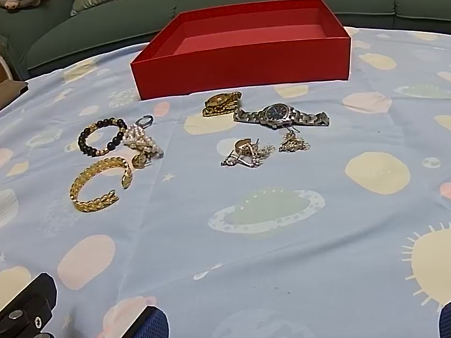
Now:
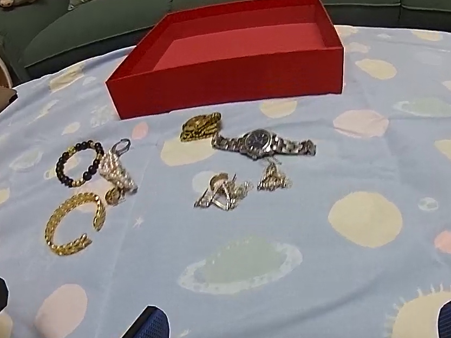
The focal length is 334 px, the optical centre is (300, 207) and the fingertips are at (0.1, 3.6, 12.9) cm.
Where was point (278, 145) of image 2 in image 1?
[295, 116]
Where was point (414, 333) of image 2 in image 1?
[430, 261]
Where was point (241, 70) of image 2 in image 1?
[258, 55]
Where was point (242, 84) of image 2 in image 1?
[257, 70]
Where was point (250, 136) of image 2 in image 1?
[270, 109]
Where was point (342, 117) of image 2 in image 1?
[350, 97]
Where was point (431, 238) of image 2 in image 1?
[436, 187]
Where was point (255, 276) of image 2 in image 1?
[282, 217]
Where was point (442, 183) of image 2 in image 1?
[442, 147]
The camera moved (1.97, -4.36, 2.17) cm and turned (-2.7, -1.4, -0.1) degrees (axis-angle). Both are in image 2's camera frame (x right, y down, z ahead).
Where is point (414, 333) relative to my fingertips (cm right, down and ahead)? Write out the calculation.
Match in image 1: (430, 261)
Lens distortion: too large to triangulate
Depth by eye ≈ 15.8 cm
Right of the camera ≈ 5.9 cm
Down from the camera ≈ 6.5 cm
From the fingertips = (right, down, depth) - fingertips = (5.9, 6.5, 15.8) - (0.1, 3.6, 12.9) = (5.8, 2.9, 2.9) cm
Between the fingers? no
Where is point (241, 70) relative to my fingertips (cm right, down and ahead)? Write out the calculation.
Match in image 1: (258, 55)
Lens distortion: too large to triangulate
Depth by eye ≈ 28.8 cm
Right of the camera ≈ -5.5 cm
Down from the camera ≈ -12.7 cm
From the fingertips = (right, down, depth) - fingertips = (-5.5, -12.7, 28.8) - (0.1, 3.6, 12.9) = (-5.6, -16.3, 15.9) cm
Between the fingers? no
